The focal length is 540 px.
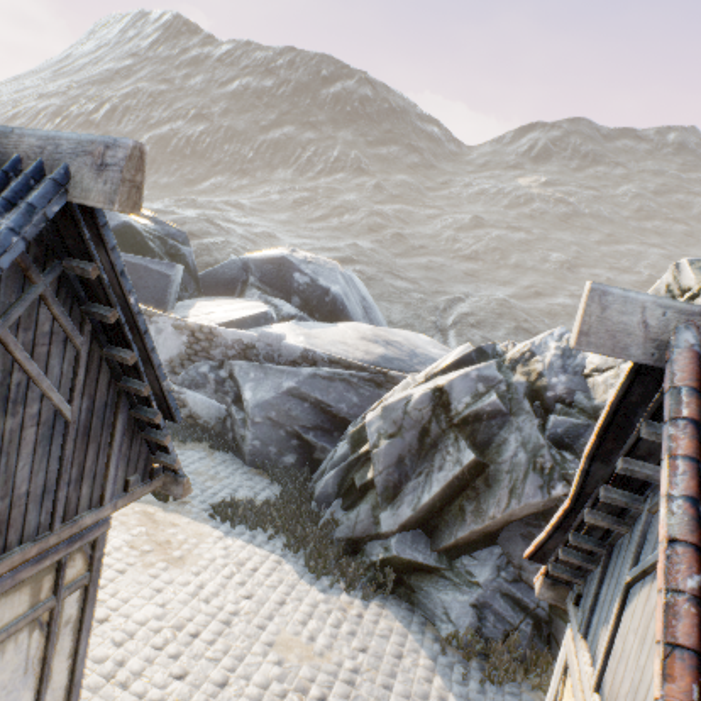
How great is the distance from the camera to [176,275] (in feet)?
66.8

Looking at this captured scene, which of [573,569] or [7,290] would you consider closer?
[7,290]

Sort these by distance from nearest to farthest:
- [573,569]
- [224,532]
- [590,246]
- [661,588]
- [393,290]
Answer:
[661,588]
[573,569]
[224,532]
[393,290]
[590,246]

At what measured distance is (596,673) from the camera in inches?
164

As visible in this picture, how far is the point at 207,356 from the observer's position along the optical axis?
53.6 ft

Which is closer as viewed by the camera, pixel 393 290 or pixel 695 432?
pixel 695 432

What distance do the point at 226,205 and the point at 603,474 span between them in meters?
65.1

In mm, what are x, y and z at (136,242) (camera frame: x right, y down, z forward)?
(-8850, -4448, 21263)

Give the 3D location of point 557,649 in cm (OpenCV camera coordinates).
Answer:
(330, 482, 948)

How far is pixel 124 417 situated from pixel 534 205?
8208cm

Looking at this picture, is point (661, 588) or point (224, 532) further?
point (224, 532)

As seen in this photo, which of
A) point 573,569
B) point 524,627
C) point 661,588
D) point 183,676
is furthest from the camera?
point 524,627

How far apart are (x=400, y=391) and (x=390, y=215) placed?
59.0 m

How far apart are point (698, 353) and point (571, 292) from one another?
187 feet

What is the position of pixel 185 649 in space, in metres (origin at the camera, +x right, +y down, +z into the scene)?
(-2.35, 4.17, 7.64)

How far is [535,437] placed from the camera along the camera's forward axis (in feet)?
33.8

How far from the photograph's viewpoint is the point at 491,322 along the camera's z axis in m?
45.0

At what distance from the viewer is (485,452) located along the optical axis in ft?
35.1

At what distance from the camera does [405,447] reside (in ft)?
37.0

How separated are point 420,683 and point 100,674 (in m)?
4.47

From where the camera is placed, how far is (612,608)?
4.32m

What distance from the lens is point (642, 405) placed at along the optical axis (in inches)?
137

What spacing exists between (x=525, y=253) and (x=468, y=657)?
59.9 metres
